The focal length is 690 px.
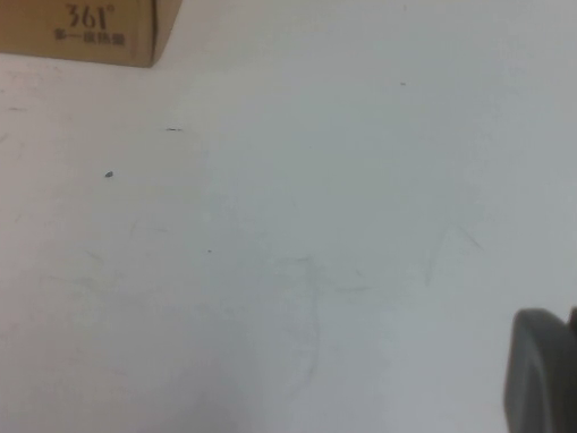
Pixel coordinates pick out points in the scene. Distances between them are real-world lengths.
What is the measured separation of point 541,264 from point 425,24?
0.215 m

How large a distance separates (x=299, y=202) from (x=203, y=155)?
0.195ft

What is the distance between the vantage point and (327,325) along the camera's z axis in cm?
28.5

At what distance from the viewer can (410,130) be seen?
0.388m

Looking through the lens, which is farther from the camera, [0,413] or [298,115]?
[298,115]

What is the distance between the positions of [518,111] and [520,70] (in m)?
0.045

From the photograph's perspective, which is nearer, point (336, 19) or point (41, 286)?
point (41, 286)

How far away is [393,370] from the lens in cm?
27.1

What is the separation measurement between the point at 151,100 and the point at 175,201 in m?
0.085

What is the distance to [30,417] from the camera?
24.5cm

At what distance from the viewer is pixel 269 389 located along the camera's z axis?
26.1 cm

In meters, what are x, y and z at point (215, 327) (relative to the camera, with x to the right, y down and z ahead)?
(-0.030, 0.045, 0.280)

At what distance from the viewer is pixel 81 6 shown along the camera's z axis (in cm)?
39.3

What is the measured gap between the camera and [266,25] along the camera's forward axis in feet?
1.493

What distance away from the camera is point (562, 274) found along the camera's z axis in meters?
0.316

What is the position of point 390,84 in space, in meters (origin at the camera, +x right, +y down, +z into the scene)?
(0.062, -0.080, 0.418)

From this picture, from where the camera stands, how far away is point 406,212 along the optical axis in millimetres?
339

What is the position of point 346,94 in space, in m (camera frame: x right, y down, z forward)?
(0.034, -0.072, 0.407)

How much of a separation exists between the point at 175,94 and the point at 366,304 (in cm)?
17.8

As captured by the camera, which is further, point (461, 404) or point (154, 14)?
point (154, 14)

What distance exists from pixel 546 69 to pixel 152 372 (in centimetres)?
32.1
